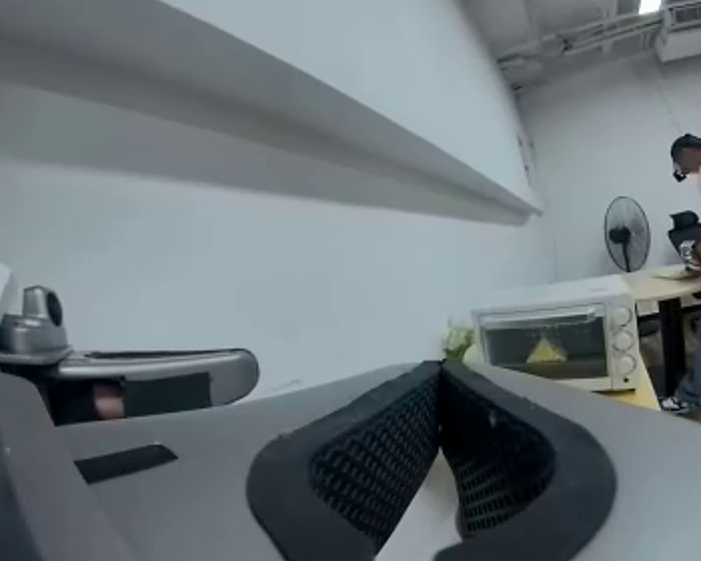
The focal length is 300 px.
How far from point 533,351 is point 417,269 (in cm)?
41.7

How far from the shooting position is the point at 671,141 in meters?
1.775

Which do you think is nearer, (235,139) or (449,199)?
(235,139)

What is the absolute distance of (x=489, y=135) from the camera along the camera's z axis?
4.434 feet

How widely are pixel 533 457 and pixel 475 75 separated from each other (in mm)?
1881

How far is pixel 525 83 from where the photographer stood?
272.4cm

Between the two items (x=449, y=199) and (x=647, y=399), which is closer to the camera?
(x=647, y=399)

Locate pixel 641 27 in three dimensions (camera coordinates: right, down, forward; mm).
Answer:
(2739, -2423, 1373)

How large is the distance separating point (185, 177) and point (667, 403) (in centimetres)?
251.0

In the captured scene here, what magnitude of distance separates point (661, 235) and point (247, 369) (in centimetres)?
372.7

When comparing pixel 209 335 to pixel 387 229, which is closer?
pixel 209 335

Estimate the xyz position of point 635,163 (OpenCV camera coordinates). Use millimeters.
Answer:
(2993, -1146, 2120)

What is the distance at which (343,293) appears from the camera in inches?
26.64

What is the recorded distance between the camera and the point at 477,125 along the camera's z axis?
117.3 centimetres

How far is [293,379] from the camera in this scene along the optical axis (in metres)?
0.558

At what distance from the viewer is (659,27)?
4.177ft

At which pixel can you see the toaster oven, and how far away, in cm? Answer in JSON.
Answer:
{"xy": [555, 333], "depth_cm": 67.3}

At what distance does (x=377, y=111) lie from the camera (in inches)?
21.71
